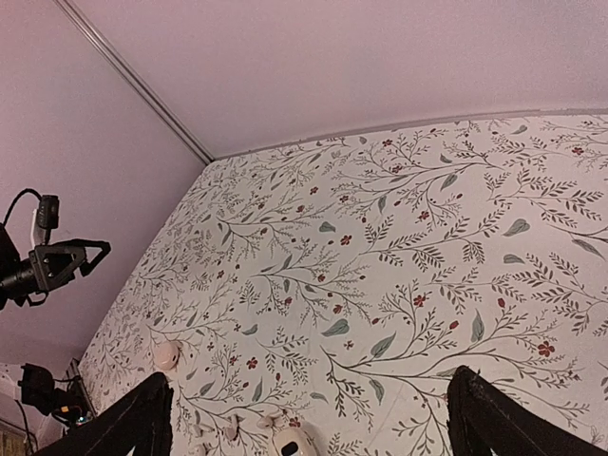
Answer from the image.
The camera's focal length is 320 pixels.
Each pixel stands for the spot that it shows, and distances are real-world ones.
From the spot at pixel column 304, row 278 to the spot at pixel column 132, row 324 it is 43.8 centimetres.
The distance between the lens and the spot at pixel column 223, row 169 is 83.3 centimetres.
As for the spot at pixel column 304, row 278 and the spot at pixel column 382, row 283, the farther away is the spot at pixel column 304, row 278.
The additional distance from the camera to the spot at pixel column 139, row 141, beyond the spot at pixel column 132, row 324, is 22.0 centimetres.
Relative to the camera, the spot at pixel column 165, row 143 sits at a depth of 89.1 centimetres.
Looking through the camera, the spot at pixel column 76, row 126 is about 68.9 centimetres away.
